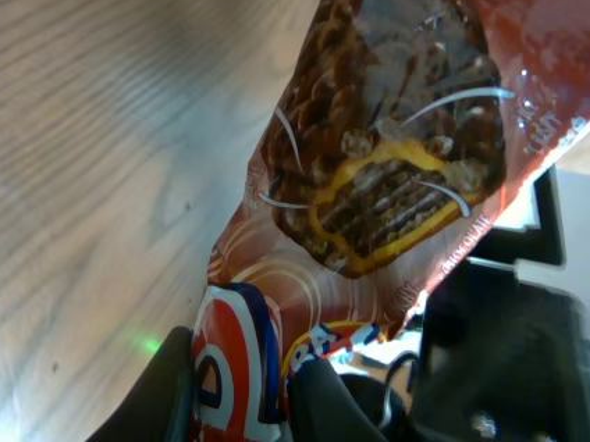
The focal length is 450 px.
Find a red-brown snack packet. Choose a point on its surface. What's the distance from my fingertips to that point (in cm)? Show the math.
Where the fingertips would meet: at (232, 351), depth ≈ 9.5 cm
Red-brown snack packet: at (473, 54), depth ≈ 7.2 cm
Ahead = object depth - fingertip depth = 7.2 - 9.5 = -2.3 cm
Right of the fingertips ≈ 3.9 cm
Down from the fingertips ≈ -5.6 cm
Distance = sqrt(ahead^2 + right^2 + down^2) = sqrt((-2.3)^2 + 3.9^2 + (-5.6)^2) = 7.2 cm
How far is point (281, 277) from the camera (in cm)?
7.5
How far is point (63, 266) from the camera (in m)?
0.19
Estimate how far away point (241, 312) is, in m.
0.07
